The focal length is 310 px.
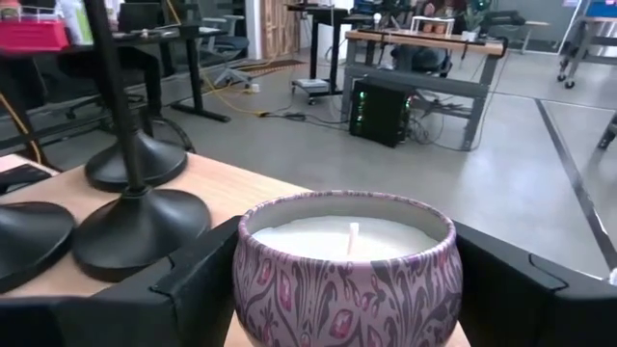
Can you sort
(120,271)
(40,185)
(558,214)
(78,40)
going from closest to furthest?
(120,271) → (40,185) → (78,40) → (558,214)

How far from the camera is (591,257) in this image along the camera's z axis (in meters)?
1.614

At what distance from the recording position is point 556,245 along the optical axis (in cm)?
168.2

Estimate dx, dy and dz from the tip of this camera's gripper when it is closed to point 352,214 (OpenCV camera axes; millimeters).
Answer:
(2, -4, 0)

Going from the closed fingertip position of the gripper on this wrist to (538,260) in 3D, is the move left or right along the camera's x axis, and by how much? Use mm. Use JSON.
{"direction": "right", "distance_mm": 41}

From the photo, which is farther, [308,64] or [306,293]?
[308,64]

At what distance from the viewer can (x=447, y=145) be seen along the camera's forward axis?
2733 mm

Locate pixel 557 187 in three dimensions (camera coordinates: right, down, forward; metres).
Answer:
(1.734, 0.094, 2.215)

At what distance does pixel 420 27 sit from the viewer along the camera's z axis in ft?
8.768

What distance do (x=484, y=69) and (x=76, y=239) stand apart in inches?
108.77

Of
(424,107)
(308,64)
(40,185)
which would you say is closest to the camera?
(40,185)

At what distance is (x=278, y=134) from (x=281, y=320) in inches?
107.08

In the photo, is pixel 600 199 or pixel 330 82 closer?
pixel 600 199

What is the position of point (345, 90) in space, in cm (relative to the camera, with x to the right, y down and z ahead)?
(28.5, -78.6, 292.2)

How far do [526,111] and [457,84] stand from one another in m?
1.795

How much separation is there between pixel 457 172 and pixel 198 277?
2.524 metres

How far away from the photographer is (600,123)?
3346mm

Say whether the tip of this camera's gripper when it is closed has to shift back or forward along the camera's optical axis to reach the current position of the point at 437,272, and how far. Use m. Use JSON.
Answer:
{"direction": "back", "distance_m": 0.038}

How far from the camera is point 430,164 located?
2.411 meters

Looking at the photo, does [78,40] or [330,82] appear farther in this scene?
[330,82]

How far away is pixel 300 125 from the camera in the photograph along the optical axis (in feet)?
9.641

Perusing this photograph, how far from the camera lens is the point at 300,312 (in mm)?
66

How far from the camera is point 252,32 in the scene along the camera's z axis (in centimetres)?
490.7

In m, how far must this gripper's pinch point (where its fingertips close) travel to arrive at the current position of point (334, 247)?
0.016

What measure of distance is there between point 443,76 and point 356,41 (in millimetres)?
864

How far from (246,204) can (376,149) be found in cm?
244.9

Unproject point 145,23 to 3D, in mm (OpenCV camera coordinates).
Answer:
(-1275, -1130, 2323)
